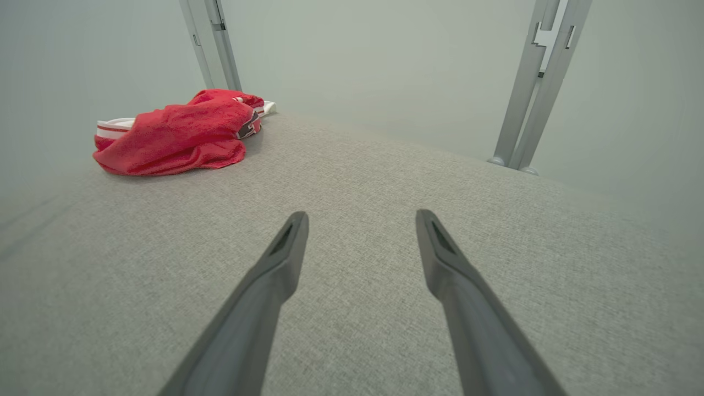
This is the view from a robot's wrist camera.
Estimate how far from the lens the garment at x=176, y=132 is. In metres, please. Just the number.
0.305
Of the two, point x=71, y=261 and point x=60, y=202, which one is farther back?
point x=60, y=202
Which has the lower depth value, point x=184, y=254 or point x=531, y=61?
point x=184, y=254
